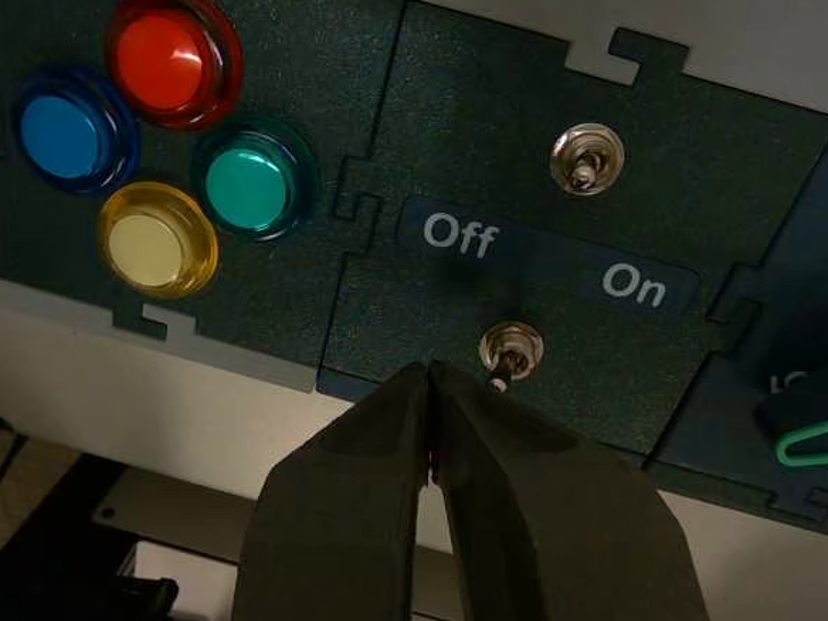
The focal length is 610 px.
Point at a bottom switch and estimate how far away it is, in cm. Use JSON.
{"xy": [509, 352], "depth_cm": 16.2}
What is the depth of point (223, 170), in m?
0.145
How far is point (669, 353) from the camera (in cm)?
16.0
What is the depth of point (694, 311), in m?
0.154
